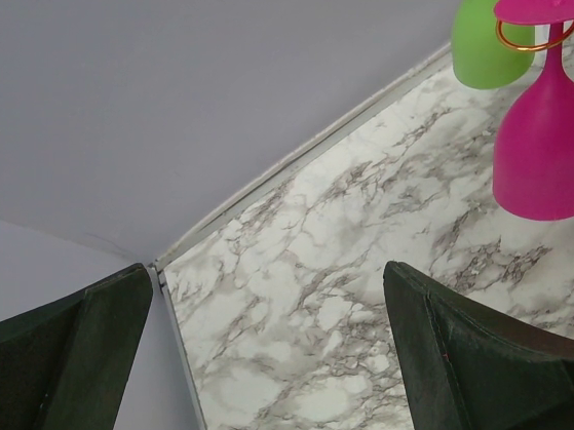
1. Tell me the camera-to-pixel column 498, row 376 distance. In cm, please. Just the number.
7.1
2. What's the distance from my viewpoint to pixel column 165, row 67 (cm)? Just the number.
52.5
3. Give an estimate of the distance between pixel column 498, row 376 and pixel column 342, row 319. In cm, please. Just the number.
52.4
